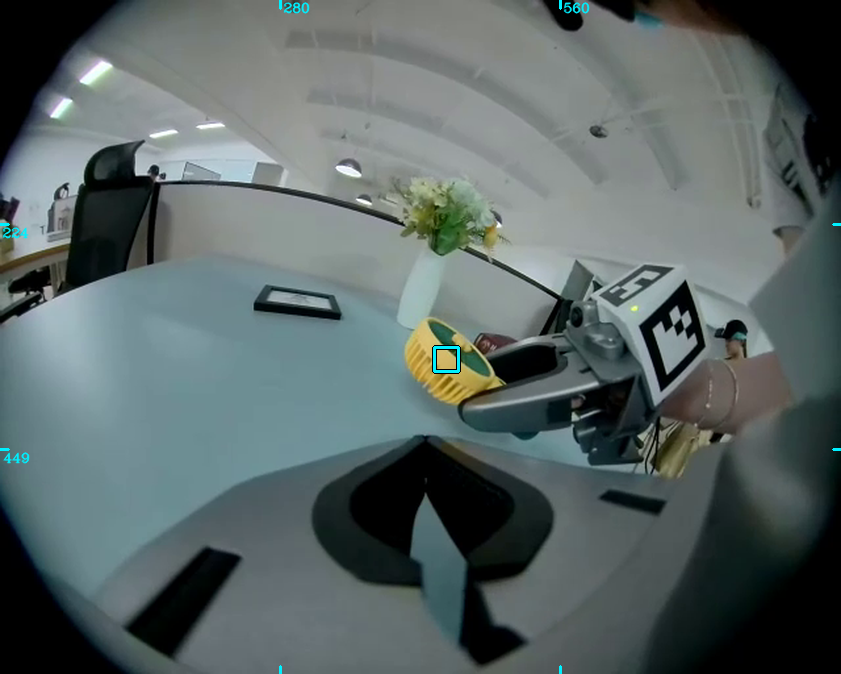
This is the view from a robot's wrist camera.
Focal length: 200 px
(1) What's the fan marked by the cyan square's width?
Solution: I'd say 2.6 inches.
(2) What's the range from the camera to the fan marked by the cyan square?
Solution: Roughly 5.2 inches.
